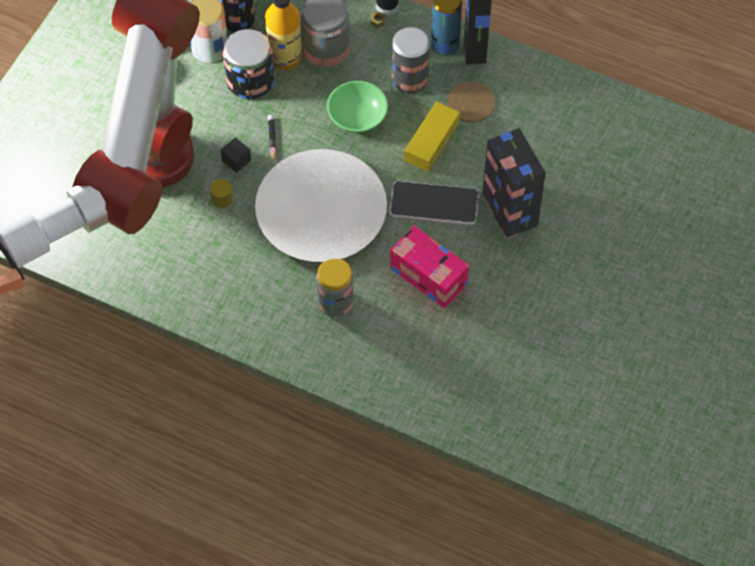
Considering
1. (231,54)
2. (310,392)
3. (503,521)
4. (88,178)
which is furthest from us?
(503,521)

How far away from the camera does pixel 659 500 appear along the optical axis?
3049 mm

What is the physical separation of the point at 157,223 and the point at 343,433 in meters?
0.694

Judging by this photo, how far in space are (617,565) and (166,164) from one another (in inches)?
46.00

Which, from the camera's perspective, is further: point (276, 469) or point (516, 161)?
point (276, 469)

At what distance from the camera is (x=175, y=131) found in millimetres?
3236

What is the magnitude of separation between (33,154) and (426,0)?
1244 millimetres

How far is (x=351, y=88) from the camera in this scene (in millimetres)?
3416

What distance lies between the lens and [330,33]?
11.089ft

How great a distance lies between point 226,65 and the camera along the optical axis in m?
3.366

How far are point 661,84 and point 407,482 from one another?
3.655ft

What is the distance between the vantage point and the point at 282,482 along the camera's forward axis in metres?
3.714

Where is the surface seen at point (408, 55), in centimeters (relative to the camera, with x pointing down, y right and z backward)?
(-40.3, 5.4, -333.0)

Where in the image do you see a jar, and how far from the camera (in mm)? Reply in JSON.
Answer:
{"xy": [248, 64], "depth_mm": 3339}

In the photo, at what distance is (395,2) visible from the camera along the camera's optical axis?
349.8 centimetres

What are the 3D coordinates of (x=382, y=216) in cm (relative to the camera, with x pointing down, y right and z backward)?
(-11.6, 0.9, -328.5)

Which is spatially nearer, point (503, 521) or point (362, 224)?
point (362, 224)

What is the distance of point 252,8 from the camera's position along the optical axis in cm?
346.7

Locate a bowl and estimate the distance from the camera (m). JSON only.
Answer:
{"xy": [357, 106], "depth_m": 3.418}
